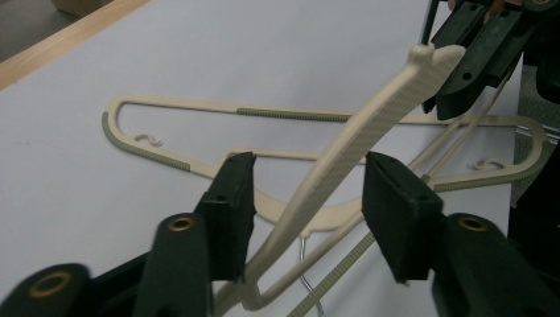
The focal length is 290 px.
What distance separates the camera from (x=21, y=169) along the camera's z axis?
0.821ft

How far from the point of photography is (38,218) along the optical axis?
0.729ft

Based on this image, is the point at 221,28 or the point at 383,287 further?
the point at 221,28

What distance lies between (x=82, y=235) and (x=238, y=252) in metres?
0.196

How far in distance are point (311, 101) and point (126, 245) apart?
208 mm

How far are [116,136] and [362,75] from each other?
258 millimetres

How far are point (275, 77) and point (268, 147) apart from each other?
9.8cm

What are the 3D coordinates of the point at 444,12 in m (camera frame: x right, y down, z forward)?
(0.225, -0.200, 0.389)

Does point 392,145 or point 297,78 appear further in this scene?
point 297,78

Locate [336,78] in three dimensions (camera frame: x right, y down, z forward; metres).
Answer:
(0.061, -0.088, 0.314)

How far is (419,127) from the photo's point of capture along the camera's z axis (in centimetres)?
27.0

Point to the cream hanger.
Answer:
(370,124)

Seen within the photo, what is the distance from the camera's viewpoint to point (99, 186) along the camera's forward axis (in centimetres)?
23.8

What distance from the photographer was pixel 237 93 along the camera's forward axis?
0.999 feet

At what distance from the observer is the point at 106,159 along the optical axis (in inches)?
10.06

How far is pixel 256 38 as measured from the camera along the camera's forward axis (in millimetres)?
364

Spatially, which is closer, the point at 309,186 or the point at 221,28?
the point at 309,186

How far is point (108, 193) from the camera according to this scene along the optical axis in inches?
9.22
